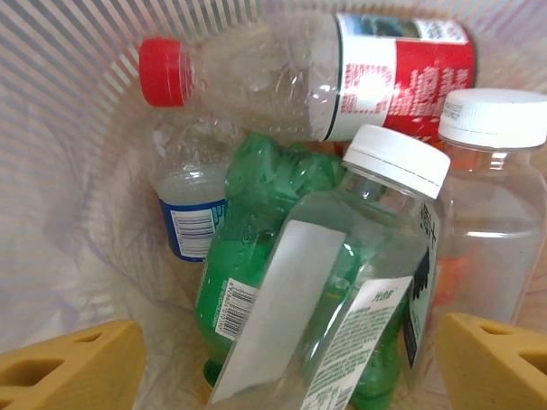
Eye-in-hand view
Should I tell a person facing the camera to turn to their right from the green bottle located at 269,223 to find the red-labelled bottle located at 360,73?
no

Pushing the red-labelled bottle located at 360,73 away from the green bottle located at 269,223: right or left, camera view?
right

